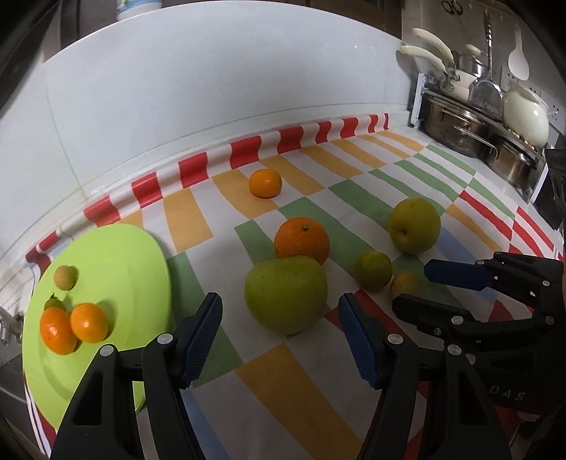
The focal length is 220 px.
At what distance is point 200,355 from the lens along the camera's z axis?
0.258 ft

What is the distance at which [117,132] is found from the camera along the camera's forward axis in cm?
17.9

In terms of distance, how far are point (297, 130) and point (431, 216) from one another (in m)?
0.23

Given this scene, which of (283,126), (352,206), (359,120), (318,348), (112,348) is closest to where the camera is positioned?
(112,348)

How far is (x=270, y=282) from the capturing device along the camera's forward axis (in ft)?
0.37

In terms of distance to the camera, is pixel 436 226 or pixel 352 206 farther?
pixel 352 206

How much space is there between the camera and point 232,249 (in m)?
0.18

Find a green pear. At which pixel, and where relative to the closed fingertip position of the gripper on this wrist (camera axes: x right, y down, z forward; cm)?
(286,294), offset (0.3, -0.7, -2.0)

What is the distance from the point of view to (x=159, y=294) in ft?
0.45

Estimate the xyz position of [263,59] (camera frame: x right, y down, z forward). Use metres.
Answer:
(-0.024, -0.245, 0.219)

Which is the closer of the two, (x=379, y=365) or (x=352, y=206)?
(x=379, y=365)

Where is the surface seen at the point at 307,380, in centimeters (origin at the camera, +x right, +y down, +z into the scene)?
(1.6, 8.4, 11.1)

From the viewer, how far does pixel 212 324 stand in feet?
0.32

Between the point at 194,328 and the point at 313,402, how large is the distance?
0.08m

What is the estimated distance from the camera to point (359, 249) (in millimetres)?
180

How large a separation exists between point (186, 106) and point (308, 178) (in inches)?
7.10

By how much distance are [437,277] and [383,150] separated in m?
0.28

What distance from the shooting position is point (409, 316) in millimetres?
113
